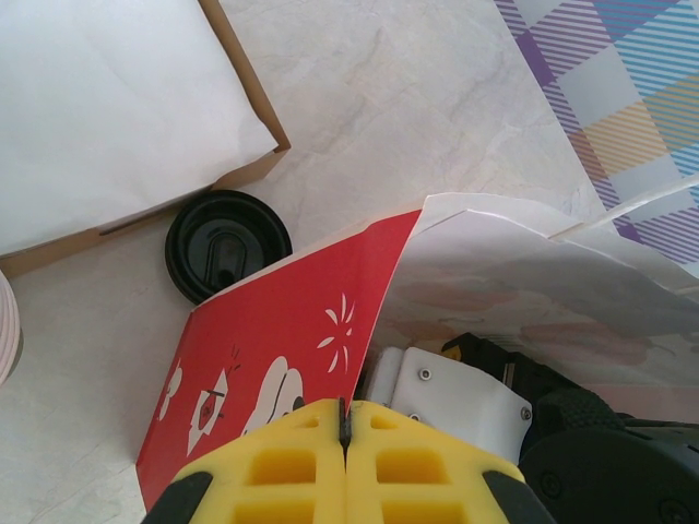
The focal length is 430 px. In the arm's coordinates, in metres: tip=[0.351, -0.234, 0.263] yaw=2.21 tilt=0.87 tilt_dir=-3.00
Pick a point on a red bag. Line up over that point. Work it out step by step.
Red bag: pixel (273, 349)
Spot straight below the gripper: (268, 414)
Gap right in the image ≈ 0.002 m
Gap up in the image ≈ 0.020 m
Image right, in the arm's axes = (cos(yaw), sin(yaw)) = (cos(2.21), sin(2.21)) = (-0.597, 0.803)
Image up, in the arm's axes = (-sin(yaw), cos(yaw)) = (-0.803, -0.597)
Move = gap right × image right + gap up × image up = 0.002 × (-0.597, 0.803) + 0.020 × (-0.803, -0.597) = (-0.017, -0.010) m
Target = tip + move = (0.351, -0.234) + (-0.017, -0.010) = (0.334, -0.244) m
Distance to move = √((-0.017)² + (-0.010)²) = 0.01972 m
Lined up before moving (within 0.02 m)? 0.01972 < 0.02, so yes
